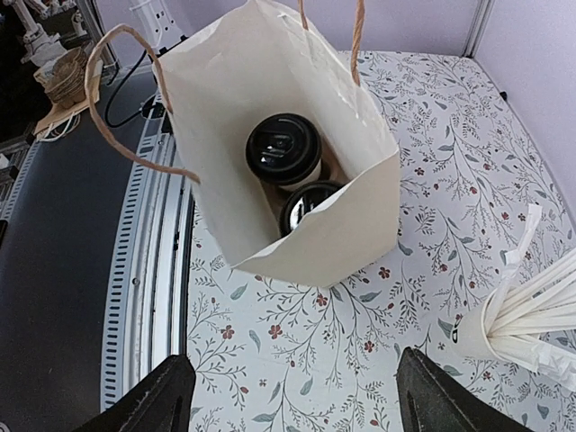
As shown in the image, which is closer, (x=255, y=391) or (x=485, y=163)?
(x=255, y=391)

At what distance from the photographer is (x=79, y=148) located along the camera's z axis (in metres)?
0.567

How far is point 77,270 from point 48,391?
0.702ft

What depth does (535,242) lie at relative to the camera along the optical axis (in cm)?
41.3

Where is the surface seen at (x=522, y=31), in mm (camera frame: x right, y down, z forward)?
(549, -430, 486)

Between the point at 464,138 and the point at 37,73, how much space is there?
1191mm

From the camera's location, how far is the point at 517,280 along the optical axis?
0.385m

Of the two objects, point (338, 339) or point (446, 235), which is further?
point (446, 235)

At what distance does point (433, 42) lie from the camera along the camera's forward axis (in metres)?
0.718

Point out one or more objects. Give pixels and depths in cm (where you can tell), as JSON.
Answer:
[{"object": "straw cup", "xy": [472, 328], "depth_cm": 28.3}, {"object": "paper bag", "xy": [297, 247]}, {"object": "takeout coffee", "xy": [283, 148]}]

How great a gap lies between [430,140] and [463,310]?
1.039ft

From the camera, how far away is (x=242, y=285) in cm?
41.0

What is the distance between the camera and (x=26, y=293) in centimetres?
40.2

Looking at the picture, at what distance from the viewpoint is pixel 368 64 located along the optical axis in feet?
2.148

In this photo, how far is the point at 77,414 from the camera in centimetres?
30.9

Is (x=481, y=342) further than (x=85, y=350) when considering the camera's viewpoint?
No

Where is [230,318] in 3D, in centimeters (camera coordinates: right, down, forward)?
(-7.8, 13.9, 38.7)

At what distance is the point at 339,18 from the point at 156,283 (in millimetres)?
728
